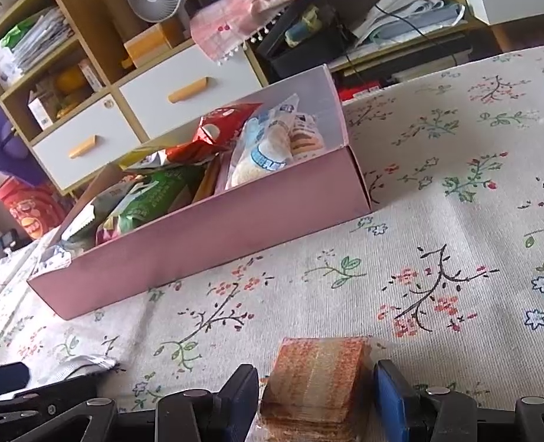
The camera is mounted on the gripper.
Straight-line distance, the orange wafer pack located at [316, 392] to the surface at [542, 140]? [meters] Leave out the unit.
0.210
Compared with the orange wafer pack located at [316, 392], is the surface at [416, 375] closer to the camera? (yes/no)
no
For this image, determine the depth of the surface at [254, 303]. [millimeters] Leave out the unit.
232
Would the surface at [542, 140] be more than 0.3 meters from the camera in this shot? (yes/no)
no
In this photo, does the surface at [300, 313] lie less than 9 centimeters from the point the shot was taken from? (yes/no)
no
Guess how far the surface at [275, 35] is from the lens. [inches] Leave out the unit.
39.6
